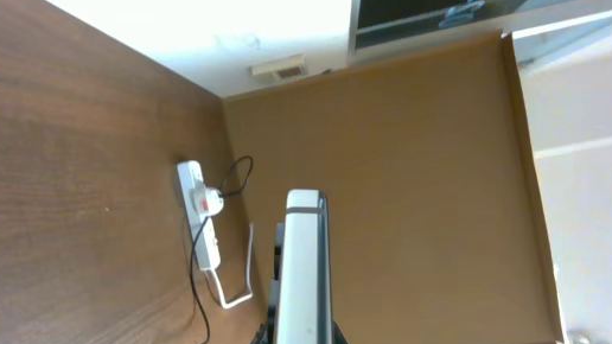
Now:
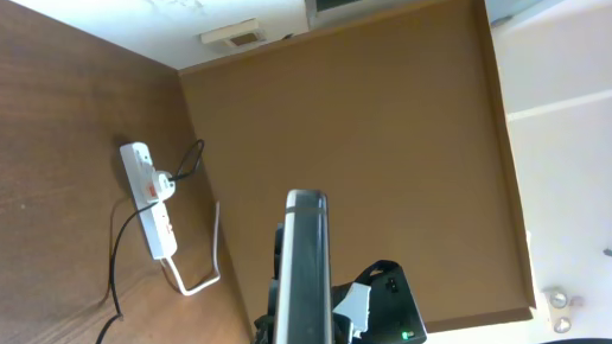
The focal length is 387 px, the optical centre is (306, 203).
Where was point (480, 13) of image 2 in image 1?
[508, 55]
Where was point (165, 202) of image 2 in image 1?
[212, 217]
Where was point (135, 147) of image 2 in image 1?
[190, 165]
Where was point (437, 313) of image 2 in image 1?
[461, 343]
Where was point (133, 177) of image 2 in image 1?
[187, 192]
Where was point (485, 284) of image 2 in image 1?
[511, 315]
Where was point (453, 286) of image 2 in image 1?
[479, 316]
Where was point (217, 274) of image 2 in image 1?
[250, 292]
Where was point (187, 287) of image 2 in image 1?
[226, 300]
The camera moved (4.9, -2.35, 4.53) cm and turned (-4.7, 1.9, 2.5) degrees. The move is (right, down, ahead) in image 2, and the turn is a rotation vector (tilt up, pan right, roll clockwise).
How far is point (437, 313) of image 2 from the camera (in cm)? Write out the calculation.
In image 1: (461, 343)
Lens distortion: small
With the camera's turn undone = (461, 343) rotated by (4.7, -1.9, -2.5) degrees = (448, 300)
Disparity in y = 300 − 313 = -13 px
Pixels from centre = 300 − 203 = 97 px
Depth = (focal length × move down − pixels from centre × move ahead) ÷ disparity = (387 × (-2.35) − 97 × 4.53) ÷ (-13) = (-909.45 − 439.41) ÷ (-13) = -1348.86 ÷ (-13) = 103.8 cm
